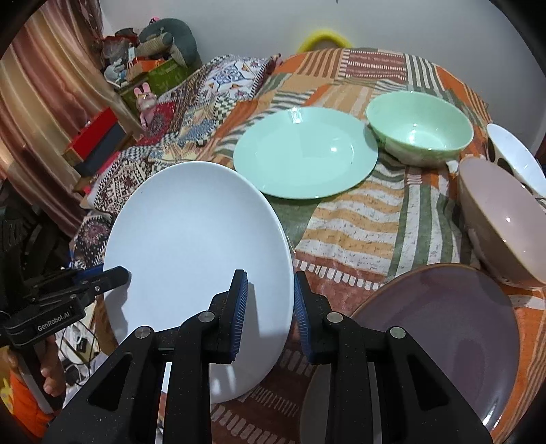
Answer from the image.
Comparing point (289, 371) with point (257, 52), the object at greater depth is point (257, 52).
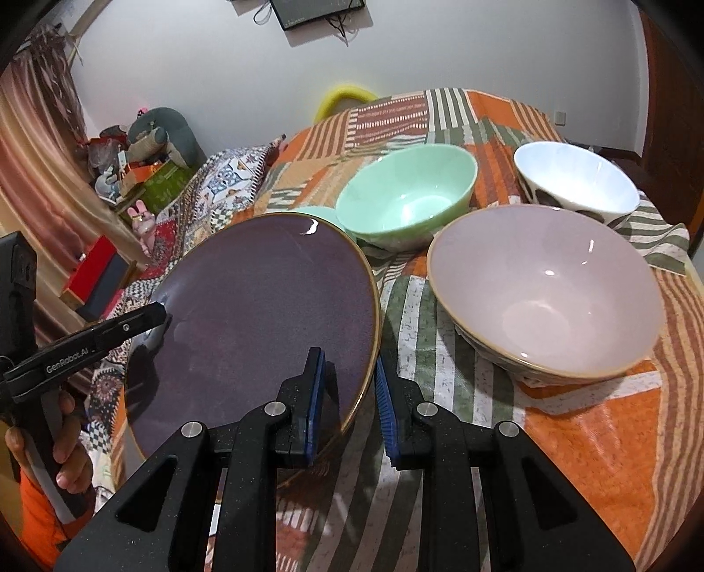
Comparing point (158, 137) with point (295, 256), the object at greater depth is point (158, 137).
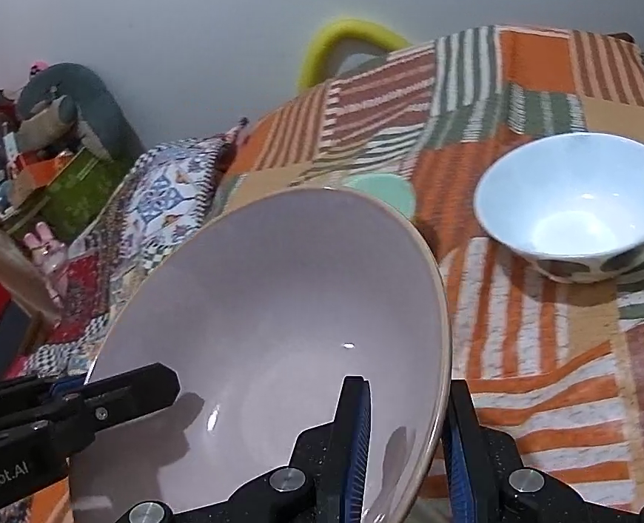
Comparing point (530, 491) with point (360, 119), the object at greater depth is point (360, 119).
